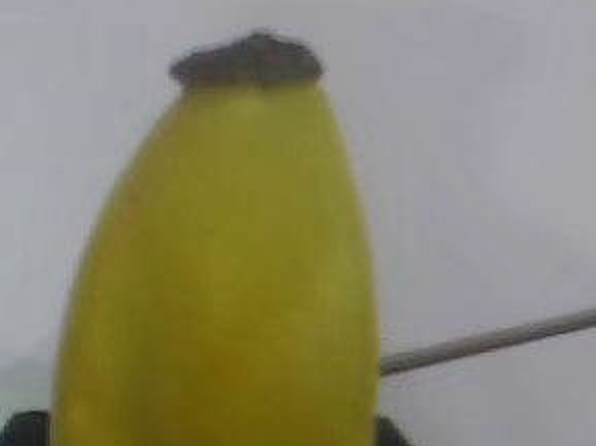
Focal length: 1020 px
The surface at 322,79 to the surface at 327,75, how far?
approximately 0.1 inches
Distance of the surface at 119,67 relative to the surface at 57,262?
approximately 3.0 inches
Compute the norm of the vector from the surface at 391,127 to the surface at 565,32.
approximately 3.0 inches
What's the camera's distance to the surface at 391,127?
approximately 13.5 inches
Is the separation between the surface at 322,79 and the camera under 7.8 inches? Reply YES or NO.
NO
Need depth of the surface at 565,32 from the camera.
approximately 14.6 inches
